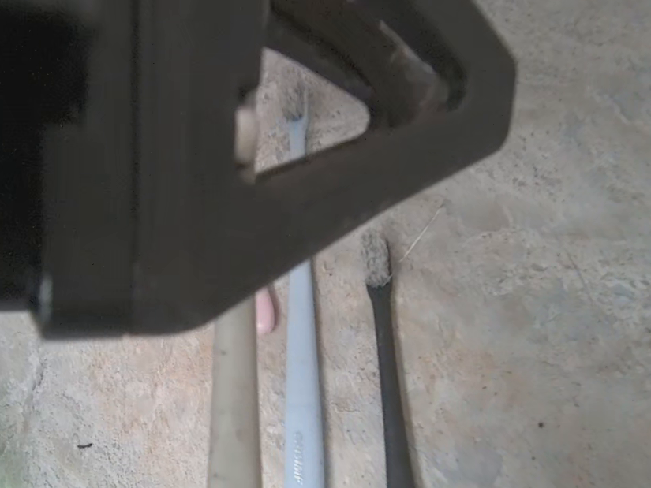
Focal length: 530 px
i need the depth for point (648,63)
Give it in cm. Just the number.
22.0
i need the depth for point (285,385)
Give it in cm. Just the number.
21.4
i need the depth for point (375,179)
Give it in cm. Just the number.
7.9
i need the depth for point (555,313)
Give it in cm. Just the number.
19.7
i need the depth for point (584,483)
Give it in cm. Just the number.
17.6
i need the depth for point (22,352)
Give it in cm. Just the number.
25.9
